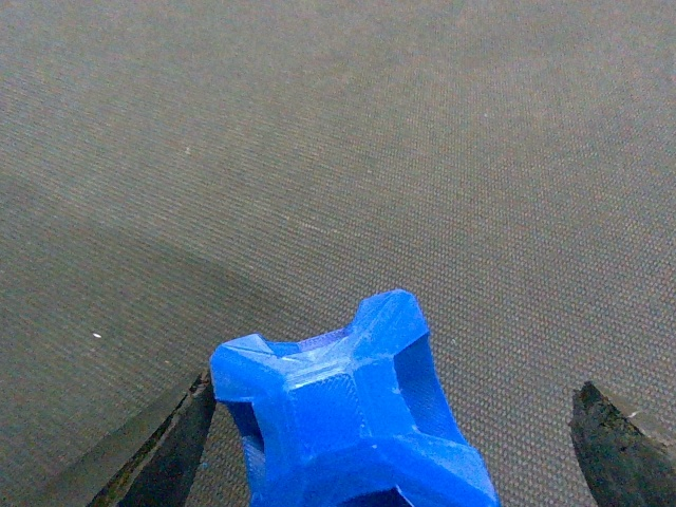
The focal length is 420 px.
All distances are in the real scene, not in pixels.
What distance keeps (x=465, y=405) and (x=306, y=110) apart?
0.551ft

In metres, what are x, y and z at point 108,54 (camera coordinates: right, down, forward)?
(-0.151, -0.130, 0.264)

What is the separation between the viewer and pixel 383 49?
252 millimetres

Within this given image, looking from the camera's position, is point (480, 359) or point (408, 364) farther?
point (480, 359)

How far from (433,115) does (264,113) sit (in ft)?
0.299

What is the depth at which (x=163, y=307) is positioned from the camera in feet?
0.581

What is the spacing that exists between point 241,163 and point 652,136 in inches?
8.07

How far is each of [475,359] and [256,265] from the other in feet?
0.323

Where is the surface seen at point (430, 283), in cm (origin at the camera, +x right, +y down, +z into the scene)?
(3.5, 1.0, 17.6)

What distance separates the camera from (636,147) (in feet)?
0.673

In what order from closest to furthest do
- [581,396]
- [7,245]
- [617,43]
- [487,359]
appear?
[581,396] < [487,359] < [7,245] < [617,43]

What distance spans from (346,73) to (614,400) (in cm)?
21.6

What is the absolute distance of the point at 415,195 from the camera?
197 mm

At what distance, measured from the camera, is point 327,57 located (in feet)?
0.823

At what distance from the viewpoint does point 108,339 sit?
17.2cm

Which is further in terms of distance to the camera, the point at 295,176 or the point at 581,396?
the point at 295,176

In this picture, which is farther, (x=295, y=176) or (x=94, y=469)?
(x=295, y=176)

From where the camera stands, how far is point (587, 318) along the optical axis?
165mm

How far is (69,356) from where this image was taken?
0.169 m

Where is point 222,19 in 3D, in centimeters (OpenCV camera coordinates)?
(-8.2, -15.8, 27.5)

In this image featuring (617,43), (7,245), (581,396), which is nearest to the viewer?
(581,396)

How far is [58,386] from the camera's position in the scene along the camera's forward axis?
0.164 meters

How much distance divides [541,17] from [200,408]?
0.290 metres
